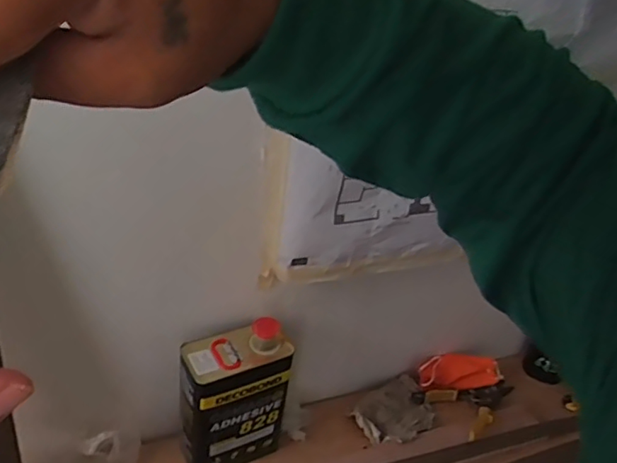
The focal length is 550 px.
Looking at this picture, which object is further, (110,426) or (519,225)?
(110,426)

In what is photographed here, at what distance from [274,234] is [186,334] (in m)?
0.240

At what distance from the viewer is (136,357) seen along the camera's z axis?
88.4 centimetres

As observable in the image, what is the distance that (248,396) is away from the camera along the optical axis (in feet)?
2.808

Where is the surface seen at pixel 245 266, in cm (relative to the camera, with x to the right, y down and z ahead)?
(-9.8, 5.4, 85.2)

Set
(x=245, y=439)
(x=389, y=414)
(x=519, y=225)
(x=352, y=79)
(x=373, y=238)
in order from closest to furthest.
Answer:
(x=352, y=79) < (x=519, y=225) < (x=373, y=238) < (x=245, y=439) < (x=389, y=414)

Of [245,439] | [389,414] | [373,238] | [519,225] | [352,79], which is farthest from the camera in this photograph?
[389,414]

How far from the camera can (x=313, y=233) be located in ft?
2.651

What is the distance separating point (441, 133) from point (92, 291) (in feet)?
2.282

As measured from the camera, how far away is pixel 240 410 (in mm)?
864

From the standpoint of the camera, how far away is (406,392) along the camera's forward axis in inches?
43.91

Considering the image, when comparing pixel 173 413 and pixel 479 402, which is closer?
pixel 173 413

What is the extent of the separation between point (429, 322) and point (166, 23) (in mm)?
963

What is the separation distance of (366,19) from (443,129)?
0.076 m

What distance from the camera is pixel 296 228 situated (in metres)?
0.804

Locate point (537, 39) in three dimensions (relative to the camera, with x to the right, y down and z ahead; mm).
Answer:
(121, -102, 299)

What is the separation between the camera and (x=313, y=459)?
970 mm

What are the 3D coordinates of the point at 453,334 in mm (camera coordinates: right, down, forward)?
(283, 201, 1096)

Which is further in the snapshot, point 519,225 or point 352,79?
point 519,225

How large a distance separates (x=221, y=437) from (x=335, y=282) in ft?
1.006

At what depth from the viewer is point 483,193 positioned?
0.989 ft

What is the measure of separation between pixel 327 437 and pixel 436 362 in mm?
277

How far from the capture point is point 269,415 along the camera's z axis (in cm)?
90.9
